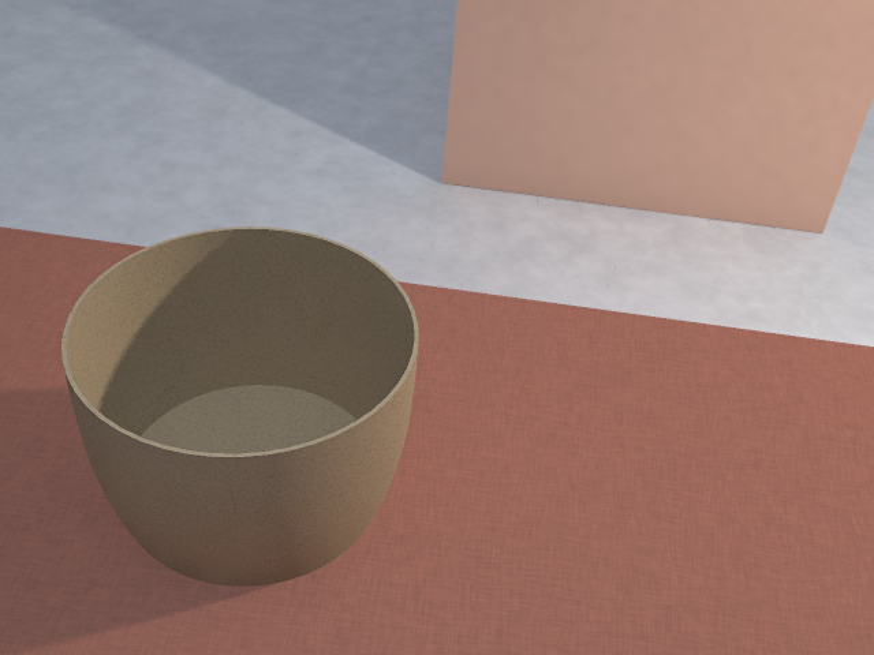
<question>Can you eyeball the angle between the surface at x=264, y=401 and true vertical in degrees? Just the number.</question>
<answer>90</answer>
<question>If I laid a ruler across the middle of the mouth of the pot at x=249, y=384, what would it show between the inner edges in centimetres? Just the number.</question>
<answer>20</answer>
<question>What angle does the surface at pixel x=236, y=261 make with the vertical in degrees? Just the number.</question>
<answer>1</answer>
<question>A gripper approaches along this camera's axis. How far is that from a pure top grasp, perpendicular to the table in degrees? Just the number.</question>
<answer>50</answer>
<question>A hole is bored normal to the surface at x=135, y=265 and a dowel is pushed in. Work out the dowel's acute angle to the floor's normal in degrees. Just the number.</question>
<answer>89</answer>
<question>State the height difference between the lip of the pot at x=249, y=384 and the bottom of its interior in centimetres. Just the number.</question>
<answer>13</answer>
